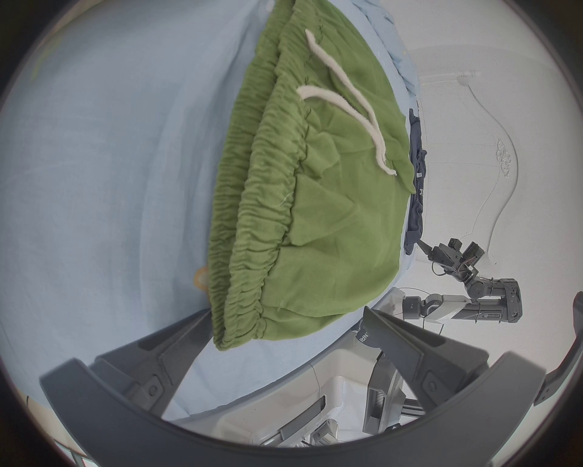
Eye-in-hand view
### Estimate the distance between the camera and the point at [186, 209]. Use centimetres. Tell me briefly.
Somewhere near 7.0 centimeters.

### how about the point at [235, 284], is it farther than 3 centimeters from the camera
yes

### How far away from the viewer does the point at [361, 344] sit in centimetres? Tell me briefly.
About 22.7 centimeters.

